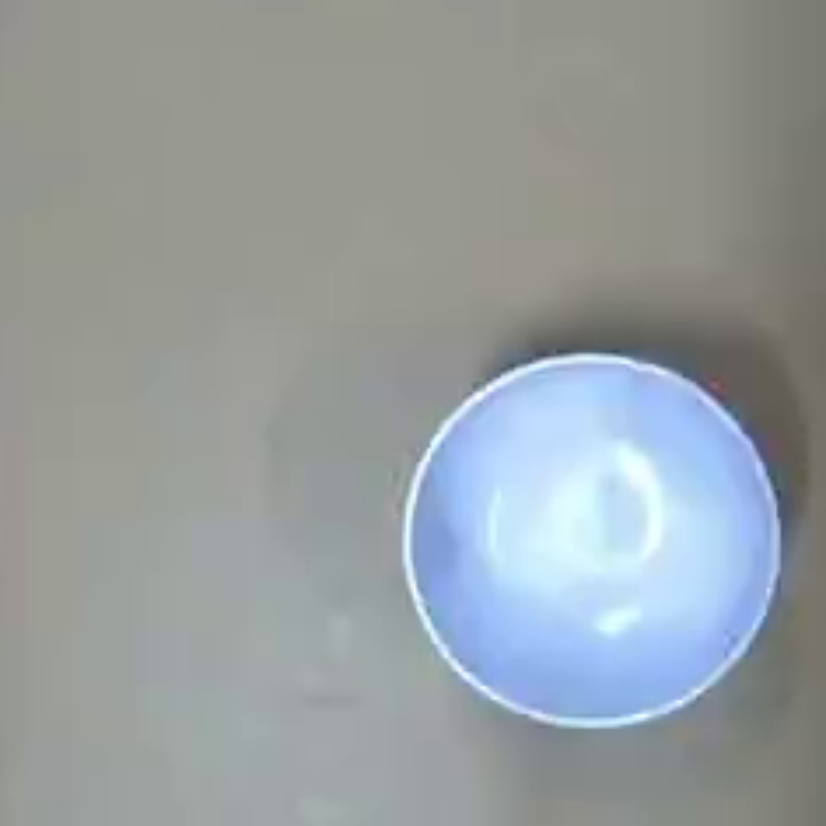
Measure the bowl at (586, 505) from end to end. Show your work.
True span ≈ 13.8 cm
Endpoints: (404, 540), (778, 540)
Span in pixels = 778 − 404 = 374 px
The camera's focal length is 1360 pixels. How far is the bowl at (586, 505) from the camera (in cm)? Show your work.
Distance from the camera = focal length × true span / span in pixels = 1360 × 13.8 / 374 = 50.2 cm
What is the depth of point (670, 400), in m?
0.51
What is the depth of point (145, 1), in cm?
53.5
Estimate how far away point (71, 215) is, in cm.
54.4
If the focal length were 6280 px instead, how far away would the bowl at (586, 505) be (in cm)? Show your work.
Distance from the camera = focal length × true span / span in pixels = 6280 × 13.8 / 374 = 231.7 cm
